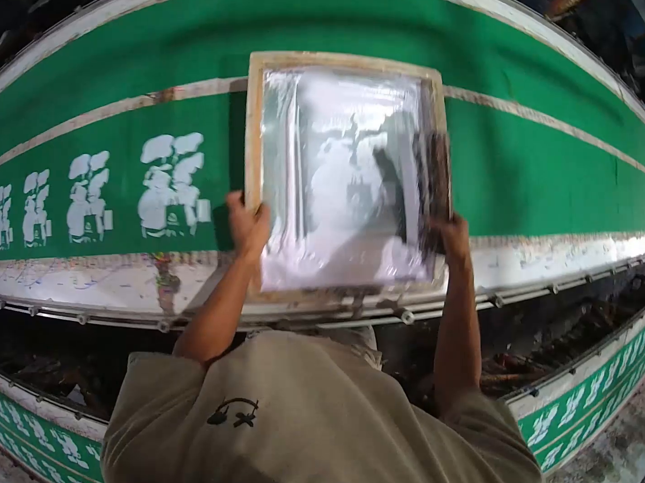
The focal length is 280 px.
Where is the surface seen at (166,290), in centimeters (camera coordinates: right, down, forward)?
(-38.5, 12.1, 60.8)

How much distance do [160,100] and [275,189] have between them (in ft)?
1.389

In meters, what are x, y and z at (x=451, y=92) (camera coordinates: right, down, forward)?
(0.368, -0.421, 0.647)

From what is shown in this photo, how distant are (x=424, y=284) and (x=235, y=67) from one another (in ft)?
2.375

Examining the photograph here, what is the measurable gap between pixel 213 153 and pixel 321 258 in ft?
1.167

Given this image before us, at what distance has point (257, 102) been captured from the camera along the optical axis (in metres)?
0.518

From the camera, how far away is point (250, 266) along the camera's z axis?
504mm

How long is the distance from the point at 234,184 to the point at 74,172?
519mm

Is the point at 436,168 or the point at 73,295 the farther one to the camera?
the point at 73,295

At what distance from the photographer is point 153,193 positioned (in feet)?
1.924

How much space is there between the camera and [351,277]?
2.070 ft

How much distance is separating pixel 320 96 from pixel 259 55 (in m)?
0.171

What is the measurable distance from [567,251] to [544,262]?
168 mm

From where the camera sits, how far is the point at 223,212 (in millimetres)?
609

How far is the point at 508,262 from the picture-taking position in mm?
696

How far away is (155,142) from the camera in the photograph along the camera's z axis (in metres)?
0.575

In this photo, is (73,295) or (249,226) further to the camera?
(73,295)

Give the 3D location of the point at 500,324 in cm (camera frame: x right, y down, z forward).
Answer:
(117.3, 53.5, 149.8)

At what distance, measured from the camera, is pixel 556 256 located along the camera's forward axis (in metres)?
0.717

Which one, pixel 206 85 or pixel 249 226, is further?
pixel 206 85

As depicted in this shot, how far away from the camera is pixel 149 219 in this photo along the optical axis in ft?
1.935
